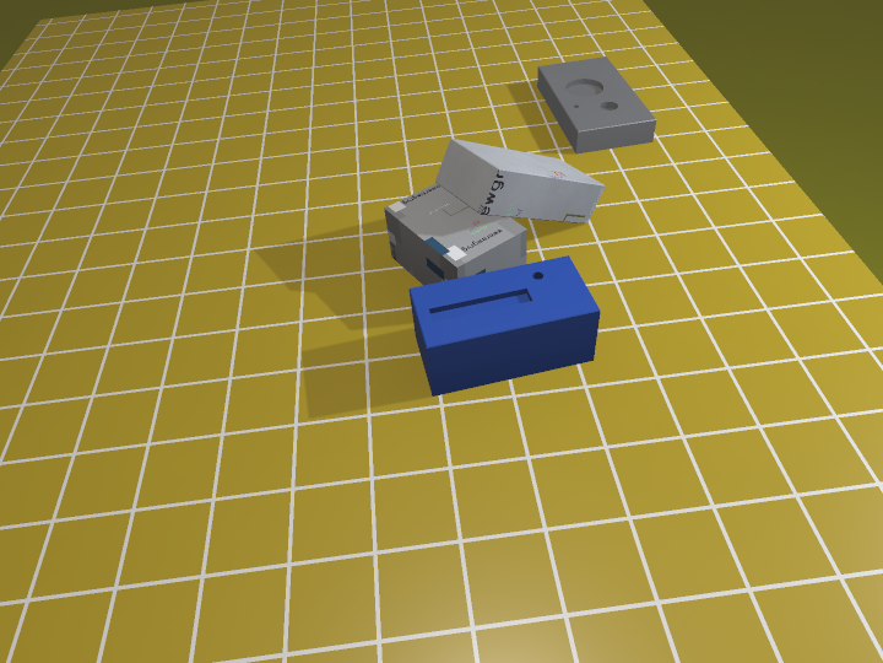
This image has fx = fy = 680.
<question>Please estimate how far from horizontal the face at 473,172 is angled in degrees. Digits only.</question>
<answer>60</answer>
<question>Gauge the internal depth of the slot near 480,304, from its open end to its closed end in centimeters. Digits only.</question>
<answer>0.3</answer>
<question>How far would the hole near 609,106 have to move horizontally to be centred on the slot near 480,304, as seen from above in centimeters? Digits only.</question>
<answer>23.9</answer>
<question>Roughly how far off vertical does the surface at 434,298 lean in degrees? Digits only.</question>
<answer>90</answer>
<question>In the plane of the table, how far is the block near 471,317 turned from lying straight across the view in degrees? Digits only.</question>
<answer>13</answer>
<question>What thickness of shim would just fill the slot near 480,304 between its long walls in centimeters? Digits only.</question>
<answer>0.9</answer>
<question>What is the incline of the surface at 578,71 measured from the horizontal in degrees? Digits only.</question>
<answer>0</answer>
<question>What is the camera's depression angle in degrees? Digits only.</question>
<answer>46</answer>
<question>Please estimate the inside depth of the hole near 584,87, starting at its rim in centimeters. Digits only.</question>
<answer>0.4</answer>
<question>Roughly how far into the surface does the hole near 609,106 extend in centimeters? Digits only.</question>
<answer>0.5</answer>
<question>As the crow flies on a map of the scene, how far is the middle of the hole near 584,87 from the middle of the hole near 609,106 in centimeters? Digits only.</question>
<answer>3.3</answer>
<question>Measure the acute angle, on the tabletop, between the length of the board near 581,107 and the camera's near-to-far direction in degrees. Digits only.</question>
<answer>5</answer>
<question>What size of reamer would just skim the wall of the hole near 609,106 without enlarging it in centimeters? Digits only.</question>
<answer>1.3</answer>
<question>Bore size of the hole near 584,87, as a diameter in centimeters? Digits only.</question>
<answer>2.8</answer>
